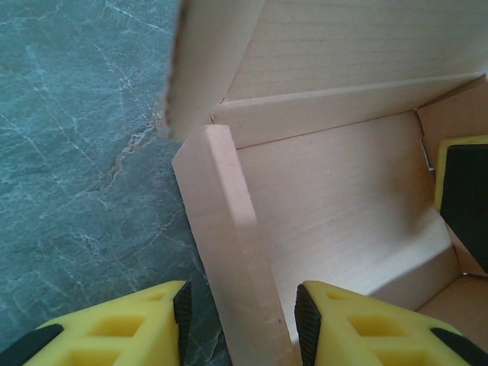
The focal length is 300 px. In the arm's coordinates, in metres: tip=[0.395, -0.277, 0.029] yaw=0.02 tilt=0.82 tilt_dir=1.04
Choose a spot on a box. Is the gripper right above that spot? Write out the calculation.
Box: at (314, 107)
Going straight down, the gripper lands at: (244, 294)
Gap right in the picture ≈ 0.017 m
Gap up in the picture ≈ 0.060 m
Picture right, in the arm's axes = (cos(yaw), sin(yaw)) = (cos(0.02), sin(0.02)) = (1.000, 0.020)
Picture up, in the arm's axes = (-sin(yaw), cos(yaw)) = (-0.020, 1.000)
Move = gap right × picture right + gap up × picture up = 0.017 × (1.000, 0.020) + 0.060 × (-0.020, 1.000) = (0.016, 0.060) m
Target = tip + move = (0.395, -0.277) + (0.016, 0.060) = (0.411, -0.217) m
Distance to move = √(0.016² + 0.060²) = 0.062 m
Lined up (within 0.02 m)? 0.062 ≥ 0.02, so no
